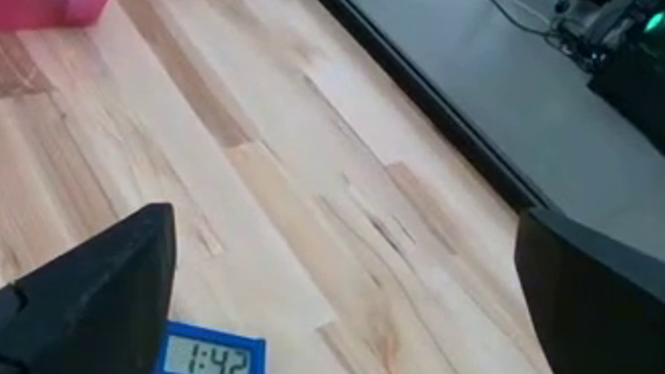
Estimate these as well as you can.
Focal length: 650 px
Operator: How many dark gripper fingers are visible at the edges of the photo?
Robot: Two gripper fingers.
Operator: Check whether the distance from the camera to the small display at (209,362) exceeds 8.9in. Write 1 for yes and 0 for no.
Robot: 1
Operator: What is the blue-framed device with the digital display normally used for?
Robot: It is normally used for showing the time or timing an activity.
Operator: distance from camera to point (222,292)?
Robot: Approx. 15.7in.
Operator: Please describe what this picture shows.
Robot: The picture shows a light wooden surface between two dark gripper fingers, with a blue-framed digital display at the bottom, part of a pink object at the top left, and a grey area with dark equipment and cables at the top right.
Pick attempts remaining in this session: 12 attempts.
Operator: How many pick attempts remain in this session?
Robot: 12 attempts.
